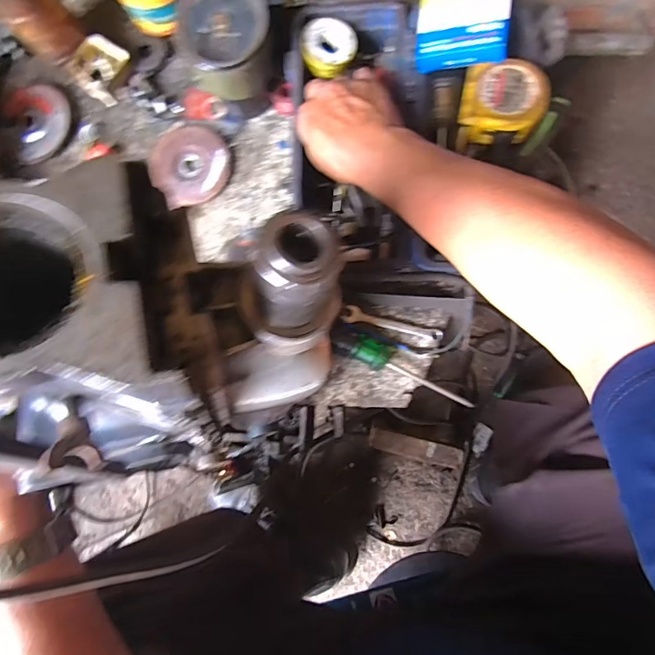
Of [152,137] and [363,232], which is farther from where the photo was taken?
[152,137]

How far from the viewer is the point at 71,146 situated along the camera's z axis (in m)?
0.516

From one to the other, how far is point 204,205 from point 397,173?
0.259 meters

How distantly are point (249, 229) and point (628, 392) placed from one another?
403 millimetres

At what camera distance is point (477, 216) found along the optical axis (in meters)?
0.295

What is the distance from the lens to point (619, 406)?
22.1cm

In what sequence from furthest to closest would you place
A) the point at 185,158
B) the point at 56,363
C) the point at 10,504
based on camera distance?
the point at 185,158 > the point at 10,504 > the point at 56,363

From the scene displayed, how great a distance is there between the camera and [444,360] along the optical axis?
76.5 cm

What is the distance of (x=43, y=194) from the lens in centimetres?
15.5

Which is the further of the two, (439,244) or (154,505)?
(154,505)

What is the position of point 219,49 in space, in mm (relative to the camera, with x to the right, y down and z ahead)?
(-102, -263, 404)

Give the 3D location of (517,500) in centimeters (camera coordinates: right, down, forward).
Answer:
(17.3, 15.6, 38.1)

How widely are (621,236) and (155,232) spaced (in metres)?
0.256

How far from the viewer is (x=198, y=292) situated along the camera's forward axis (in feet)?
0.680

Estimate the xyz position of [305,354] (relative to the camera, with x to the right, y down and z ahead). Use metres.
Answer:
(-0.014, 0.018, 0.284)

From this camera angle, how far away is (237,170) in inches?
19.82

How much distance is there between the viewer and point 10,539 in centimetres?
29.4

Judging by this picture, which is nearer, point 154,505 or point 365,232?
point 365,232

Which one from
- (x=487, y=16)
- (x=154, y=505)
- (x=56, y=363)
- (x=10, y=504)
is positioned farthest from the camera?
(x=154, y=505)

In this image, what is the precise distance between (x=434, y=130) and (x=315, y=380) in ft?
0.959

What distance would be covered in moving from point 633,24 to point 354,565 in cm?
86.2

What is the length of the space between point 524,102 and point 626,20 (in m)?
0.267

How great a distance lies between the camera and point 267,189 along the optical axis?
50.4 cm
